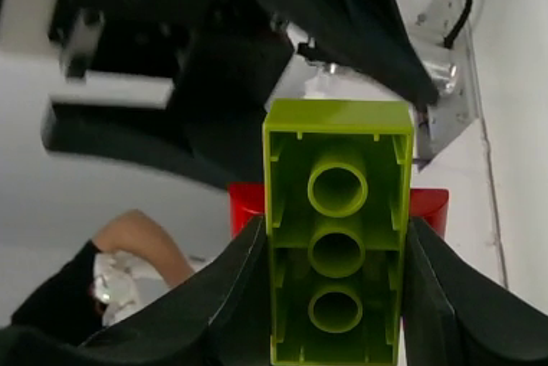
How wide does the hand have to open to take the green brick at [337, 156]? I need it in cm. 3.1 cm.
The green brick at [337, 156] is how far from the camera? I need it in cm. 12.2 cm.
Give the true size of the green brick at [337, 156] along its longest axis. I need it in cm. 6.7 cm.
